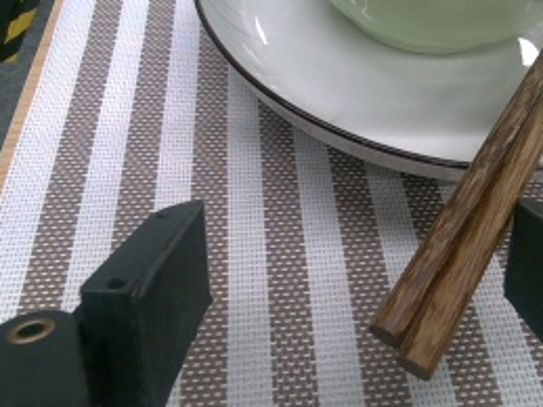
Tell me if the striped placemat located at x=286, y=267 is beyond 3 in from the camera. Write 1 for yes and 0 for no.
1
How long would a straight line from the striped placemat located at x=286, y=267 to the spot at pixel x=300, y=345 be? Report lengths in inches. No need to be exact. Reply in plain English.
1 in or so.
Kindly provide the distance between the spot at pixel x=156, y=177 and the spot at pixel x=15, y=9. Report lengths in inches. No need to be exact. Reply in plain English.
Estimated: 52 in.
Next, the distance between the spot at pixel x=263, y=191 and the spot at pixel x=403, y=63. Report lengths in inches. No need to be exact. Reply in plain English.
roughly 3 in
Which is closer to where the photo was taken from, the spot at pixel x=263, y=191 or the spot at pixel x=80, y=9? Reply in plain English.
I'd say the spot at pixel x=263, y=191.
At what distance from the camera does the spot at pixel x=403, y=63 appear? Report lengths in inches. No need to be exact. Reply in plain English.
That's 6 in.
